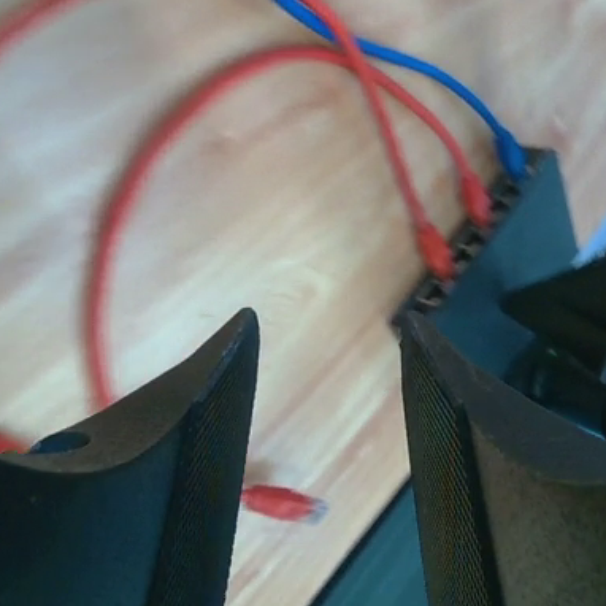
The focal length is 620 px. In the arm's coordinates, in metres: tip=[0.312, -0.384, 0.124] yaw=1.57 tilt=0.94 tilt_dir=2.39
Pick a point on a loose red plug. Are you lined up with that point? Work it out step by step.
Loose red plug: at (283, 503)
Spot straight below the gripper: (125, 247)
Offset right in the picture ≈ 0.065 m
Offset up in the picture ≈ -0.136 m
Picture right, in the arm's axes = (cos(yaw), sin(yaw)) = (cos(1.57), sin(1.57)) = (0.001, 1.000)
Picture up, in the arm's axes = (-sin(yaw), cos(yaw)) = (-1.000, 0.001)
Move = offset right × picture right + offset up × picture up = 0.065 × (0.001, 1.000) + (-0.136) × (-1.000, 0.001) = (0.136, 0.065) m
Goal = tip + move = (0.312, -0.384) + (0.136, 0.065) = (0.448, -0.319) m
Distance to move = √(0.136² + 0.065²) = 0.151 m
Lined up (within 0.02 m)? 0.151 ≥ 0.02, so no
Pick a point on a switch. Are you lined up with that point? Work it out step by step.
Switch: at (521, 246)
Spot straight below the gripper: (125, 247)
Offset right in the picture ≈ 0.250 m
Offset up in the picture ≈ -0.037 m
Picture right, in the arm's axes = (cos(yaw), sin(yaw)) = (cos(1.57), sin(1.57)) = (0.001, 1.000)
Picture up, in the arm's axes = (-sin(yaw), cos(yaw)) = (-1.000, 0.001)
Move = offset right × picture right + offset up × picture up = 0.250 × (0.001, 1.000) + (-0.037) × (-1.000, 0.001) = (0.037, 0.250) m
Goal = tip + move = (0.312, -0.384) + (0.037, 0.250) = (0.349, -0.134) m
Distance to move = √(0.037² + 0.250²) = 0.253 m
Lined up (within 0.02 m)? 0.253 ≥ 0.02, so no
